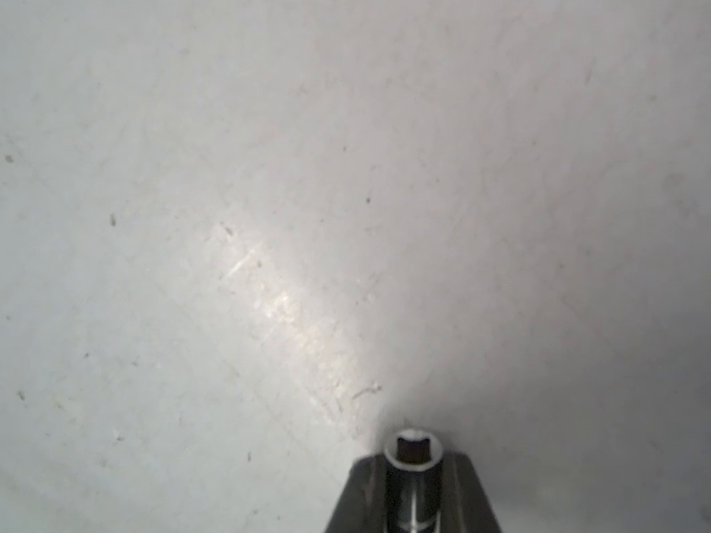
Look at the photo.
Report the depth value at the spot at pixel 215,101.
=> Approx. 3.6 inches
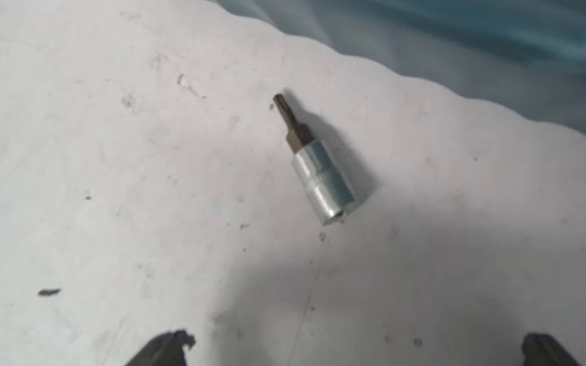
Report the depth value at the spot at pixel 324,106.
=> Approx. 4.6 inches
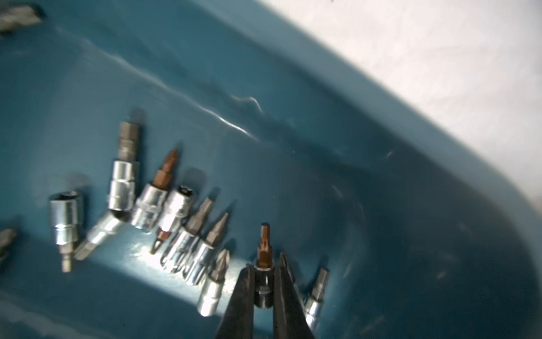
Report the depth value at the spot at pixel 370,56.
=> Approx. 3.8 inches
